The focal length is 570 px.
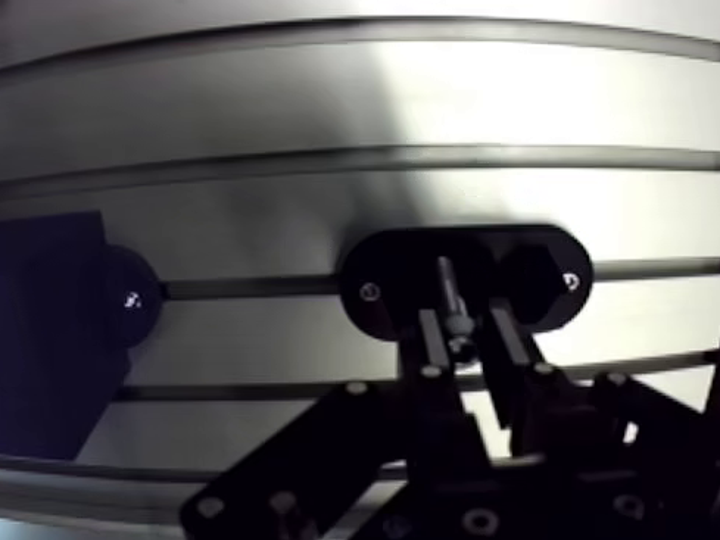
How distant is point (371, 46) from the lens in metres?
0.20

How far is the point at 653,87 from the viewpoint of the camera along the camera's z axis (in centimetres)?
20.3

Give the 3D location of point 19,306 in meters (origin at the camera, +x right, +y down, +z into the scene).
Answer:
(-0.108, 0.011, 0.155)

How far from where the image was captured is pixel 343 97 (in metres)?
0.20

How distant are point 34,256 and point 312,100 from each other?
114 mm

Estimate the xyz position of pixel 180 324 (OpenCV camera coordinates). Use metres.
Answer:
(-0.077, 0.023, 0.234)

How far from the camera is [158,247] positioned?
22.1 cm

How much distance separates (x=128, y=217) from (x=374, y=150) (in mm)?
103

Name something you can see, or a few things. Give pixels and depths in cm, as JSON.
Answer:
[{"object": "dark cube block", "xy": [5, 334], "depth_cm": 15.8}, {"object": "black oval holder", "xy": [389, 261], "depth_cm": 21.8}]

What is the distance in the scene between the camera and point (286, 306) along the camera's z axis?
23.2 cm

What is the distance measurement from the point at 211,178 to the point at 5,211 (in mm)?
99

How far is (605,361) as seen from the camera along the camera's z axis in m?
0.24

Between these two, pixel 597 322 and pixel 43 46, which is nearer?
pixel 43 46

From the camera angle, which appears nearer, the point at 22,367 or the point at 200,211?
the point at 22,367

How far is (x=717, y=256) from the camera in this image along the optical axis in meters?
0.23

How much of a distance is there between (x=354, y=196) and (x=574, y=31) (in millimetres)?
113

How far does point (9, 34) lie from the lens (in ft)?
0.62
